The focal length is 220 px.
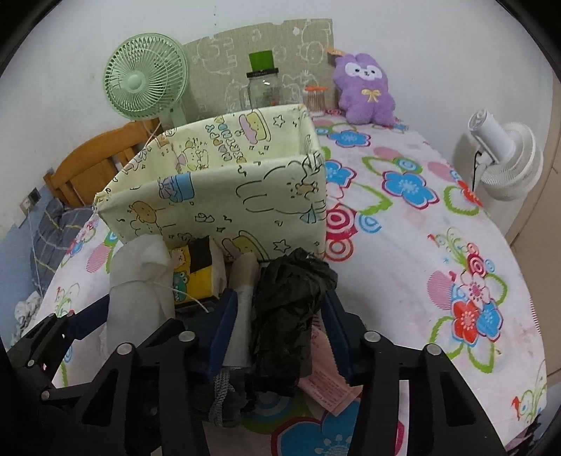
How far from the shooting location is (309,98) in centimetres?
43.9

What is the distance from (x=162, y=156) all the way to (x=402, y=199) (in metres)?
0.306

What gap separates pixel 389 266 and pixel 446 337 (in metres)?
0.082

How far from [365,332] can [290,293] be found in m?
0.050

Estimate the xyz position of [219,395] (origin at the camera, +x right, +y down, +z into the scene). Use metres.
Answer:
(-0.031, 0.080, 0.088)

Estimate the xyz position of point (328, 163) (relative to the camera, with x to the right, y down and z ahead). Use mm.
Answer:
(72, -112, 299)

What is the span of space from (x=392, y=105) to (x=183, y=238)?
50.8 centimetres

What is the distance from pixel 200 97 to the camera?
509mm

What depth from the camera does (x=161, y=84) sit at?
11.97 inches

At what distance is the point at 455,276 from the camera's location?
0.486 ft

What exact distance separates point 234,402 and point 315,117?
1.825ft

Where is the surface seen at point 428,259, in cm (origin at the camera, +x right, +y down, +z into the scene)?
(14.0, 1.7, 16.7)

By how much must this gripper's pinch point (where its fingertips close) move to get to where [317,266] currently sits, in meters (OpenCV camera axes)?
(0.027, -0.018, 0.024)

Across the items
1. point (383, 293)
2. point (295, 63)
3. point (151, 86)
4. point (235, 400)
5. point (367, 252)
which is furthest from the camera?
point (295, 63)

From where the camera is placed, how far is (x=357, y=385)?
0.063 m

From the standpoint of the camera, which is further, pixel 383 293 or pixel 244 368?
pixel 383 293

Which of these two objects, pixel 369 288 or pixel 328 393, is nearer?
pixel 328 393

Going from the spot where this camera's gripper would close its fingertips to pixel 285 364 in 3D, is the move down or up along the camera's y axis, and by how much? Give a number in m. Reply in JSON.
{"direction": "down", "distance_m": 0.027}

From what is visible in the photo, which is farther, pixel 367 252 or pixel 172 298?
pixel 367 252

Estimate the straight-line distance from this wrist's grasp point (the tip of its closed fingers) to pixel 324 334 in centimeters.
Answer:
4.2

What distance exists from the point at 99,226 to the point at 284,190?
0.378m

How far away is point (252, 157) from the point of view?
261 millimetres

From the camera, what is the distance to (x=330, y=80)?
458mm

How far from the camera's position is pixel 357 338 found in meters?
0.076

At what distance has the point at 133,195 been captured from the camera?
131 mm

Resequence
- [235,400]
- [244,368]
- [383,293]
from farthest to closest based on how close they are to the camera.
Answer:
[383,293], [244,368], [235,400]

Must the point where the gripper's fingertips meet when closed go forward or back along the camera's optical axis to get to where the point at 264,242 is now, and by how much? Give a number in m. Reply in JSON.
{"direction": "forward", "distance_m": 0.041}
